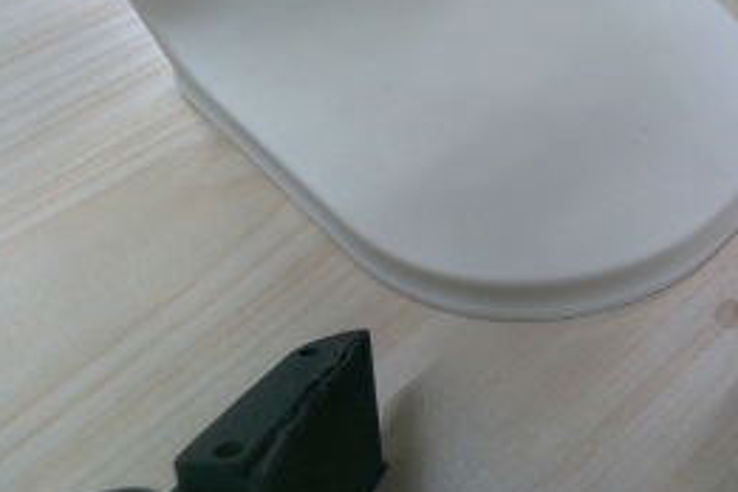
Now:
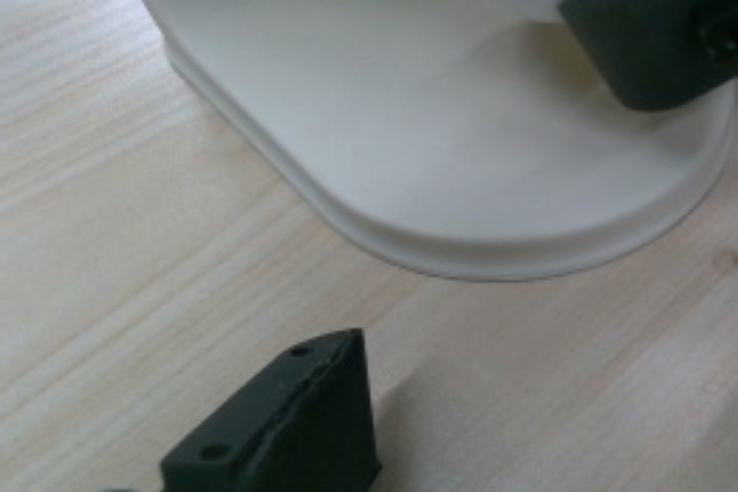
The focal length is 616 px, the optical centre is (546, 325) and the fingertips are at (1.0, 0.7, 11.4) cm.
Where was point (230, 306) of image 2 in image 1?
[237, 336]
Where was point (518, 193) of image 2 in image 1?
[534, 232]
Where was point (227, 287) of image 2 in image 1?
[234, 316]
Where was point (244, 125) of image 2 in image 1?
[248, 149]
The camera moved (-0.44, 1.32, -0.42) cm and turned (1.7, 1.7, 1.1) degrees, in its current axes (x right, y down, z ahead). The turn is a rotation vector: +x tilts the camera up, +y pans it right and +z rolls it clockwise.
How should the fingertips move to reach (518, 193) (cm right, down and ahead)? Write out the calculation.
Same point in image 1: (534, 232)
Lens distortion: small
With the camera's turn undone = (534, 232) rotated by (-1.7, -1.7, -1.1) degrees = (514, 251)
Disparity in y = 251 - 193 = 58 px
Pixels from centre = 251 - 325 = -74 px
Depth = (focal length · move down - pixels from centre · move ahead) / disparity = (616 · 1.32 - (-74) · (-0.42)) / 58 = (813.12 - 31.08) / 58 = 782.04 / 58 = 13.5 cm
Right of the camera = (x - centre x) · depth / focal length = (518 - 546) · 13.5 / 616 = -0.6 cm
Down from the camera = (y - centre y) · depth / focal length = (193 - 325) · 13.5 / 616 = -2.9 cm
Offset = (right, down, depth) - fingertips = (-0.6, -2.9, 13.5) - (1.0, 0.7, 11.4) = (-1.6, -3.6, 2.1) cm
Would closing now pinch that exact spot? no
